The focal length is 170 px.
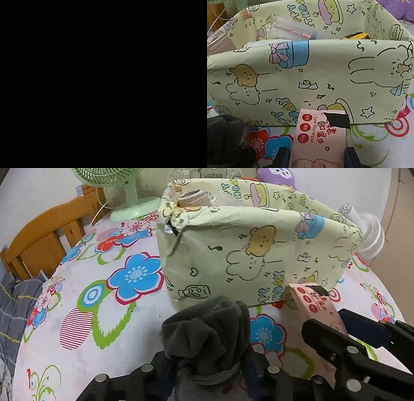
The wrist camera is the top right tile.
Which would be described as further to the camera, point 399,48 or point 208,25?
point 208,25

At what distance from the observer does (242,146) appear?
0.500 feet

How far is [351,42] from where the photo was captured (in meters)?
0.106

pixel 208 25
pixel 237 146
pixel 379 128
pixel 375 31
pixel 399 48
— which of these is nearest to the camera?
pixel 399 48

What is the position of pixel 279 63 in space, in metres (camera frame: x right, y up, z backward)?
(-0.022, 0.015, -0.117)

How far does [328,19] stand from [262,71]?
0.501 feet

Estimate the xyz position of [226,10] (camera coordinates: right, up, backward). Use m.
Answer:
(-0.331, 0.301, -0.568)

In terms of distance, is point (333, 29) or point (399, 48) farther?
point (333, 29)

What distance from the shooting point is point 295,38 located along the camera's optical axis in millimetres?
228

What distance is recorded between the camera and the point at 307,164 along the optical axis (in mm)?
104

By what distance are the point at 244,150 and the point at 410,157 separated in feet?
0.522

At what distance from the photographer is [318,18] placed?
0.773 ft

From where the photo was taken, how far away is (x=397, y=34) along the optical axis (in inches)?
5.10

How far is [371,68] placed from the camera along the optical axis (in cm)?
11.7

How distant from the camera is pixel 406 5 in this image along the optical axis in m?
0.375

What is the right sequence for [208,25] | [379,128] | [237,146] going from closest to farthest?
[237,146]
[379,128]
[208,25]

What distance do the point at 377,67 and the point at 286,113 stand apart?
0.295 ft

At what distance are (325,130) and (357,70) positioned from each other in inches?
2.05

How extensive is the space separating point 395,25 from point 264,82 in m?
0.125

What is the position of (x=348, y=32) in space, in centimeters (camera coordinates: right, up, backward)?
(5.6, 8.0, -24.3)

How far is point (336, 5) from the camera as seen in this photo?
0.222 m

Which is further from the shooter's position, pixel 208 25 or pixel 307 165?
pixel 208 25

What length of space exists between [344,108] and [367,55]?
2.29 inches
